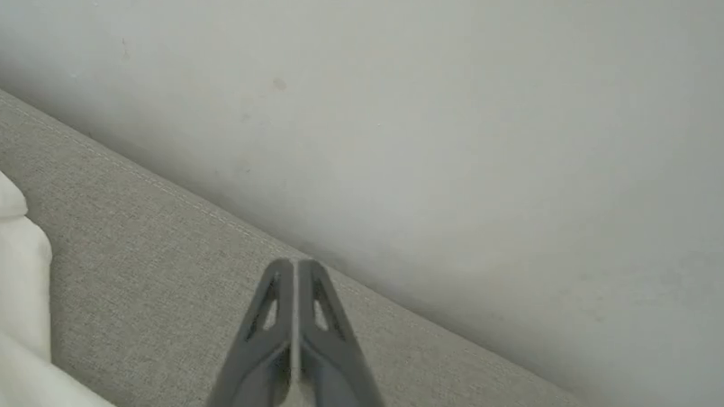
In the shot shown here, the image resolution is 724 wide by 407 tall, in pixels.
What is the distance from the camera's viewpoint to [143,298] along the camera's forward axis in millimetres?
235

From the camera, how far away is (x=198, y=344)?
23.4 centimetres

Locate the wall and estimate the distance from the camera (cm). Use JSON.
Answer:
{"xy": [441, 72], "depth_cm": 24.4}

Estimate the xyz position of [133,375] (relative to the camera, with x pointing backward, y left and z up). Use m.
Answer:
(-0.209, 0.116, -0.088)

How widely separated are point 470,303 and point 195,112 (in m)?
0.279

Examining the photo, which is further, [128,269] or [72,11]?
[72,11]

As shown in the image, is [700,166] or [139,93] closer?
[700,166]

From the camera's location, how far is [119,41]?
0.304 metres

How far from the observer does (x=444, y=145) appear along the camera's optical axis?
0.280 m

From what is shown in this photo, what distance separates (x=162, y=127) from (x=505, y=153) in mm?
269

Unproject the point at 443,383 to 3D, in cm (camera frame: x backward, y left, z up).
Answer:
(-29.5, -5.2, -11.7)

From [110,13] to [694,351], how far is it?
477 mm

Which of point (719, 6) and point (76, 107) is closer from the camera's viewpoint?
point (719, 6)

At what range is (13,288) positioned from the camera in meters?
0.192

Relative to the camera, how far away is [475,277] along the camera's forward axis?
36.9cm

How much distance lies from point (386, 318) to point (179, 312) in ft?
0.462

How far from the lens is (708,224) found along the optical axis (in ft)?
0.859

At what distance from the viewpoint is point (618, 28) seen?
0.665 feet
